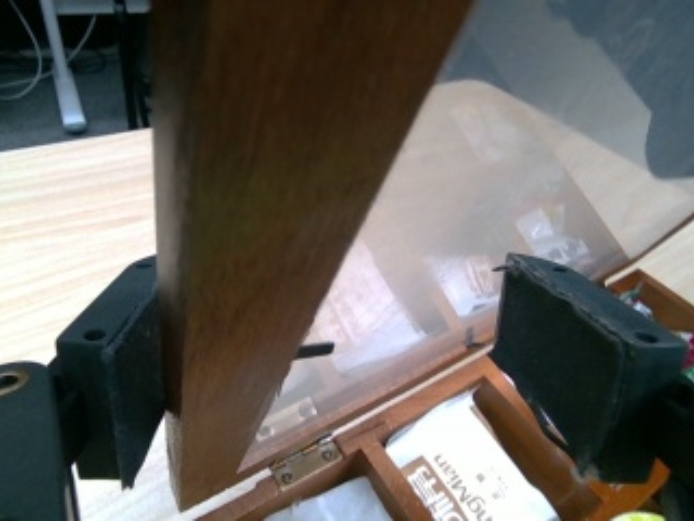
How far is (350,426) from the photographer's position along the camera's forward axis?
0.547 ft

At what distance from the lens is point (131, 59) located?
0.992 metres

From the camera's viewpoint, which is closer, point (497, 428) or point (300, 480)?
point (300, 480)

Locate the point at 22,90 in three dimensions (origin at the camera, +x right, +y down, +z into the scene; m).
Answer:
(-1.164, -0.613, 1.572)

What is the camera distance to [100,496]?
180 millimetres

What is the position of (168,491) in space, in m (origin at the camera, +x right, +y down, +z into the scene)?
(-0.074, 0.095, 0.187)

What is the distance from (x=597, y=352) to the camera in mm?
74

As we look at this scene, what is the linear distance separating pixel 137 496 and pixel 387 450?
0.340 feet

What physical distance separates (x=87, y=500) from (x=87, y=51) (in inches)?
86.94

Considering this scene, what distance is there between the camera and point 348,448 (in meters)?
0.161

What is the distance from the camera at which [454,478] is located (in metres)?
0.177

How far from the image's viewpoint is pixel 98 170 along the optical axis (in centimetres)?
33.0

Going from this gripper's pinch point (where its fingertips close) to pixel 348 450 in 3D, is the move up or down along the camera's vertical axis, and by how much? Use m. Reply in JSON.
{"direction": "down", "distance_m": 0.058}

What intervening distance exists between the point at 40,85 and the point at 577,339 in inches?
80.36

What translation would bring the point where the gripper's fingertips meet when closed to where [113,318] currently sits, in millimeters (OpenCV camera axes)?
(-36, 2, -44)

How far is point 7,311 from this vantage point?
0.231 m

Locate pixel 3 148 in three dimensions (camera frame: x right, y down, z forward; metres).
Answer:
(-1.035, -0.337, 1.314)

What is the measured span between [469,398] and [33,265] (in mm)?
245

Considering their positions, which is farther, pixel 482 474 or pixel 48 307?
pixel 48 307

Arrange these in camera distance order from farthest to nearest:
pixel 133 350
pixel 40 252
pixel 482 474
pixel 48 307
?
pixel 40 252, pixel 48 307, pixel 482 474, pixel 133 350

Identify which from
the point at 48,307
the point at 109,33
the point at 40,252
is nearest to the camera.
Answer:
the point at 48,307

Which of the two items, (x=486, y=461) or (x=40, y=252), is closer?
(x=486, y=461)

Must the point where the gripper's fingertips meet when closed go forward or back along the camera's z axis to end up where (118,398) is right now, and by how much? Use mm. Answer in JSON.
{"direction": "back", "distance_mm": 49}

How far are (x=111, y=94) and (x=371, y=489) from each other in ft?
6.148

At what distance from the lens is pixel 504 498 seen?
17.4cm

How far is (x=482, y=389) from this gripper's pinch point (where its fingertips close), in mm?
108
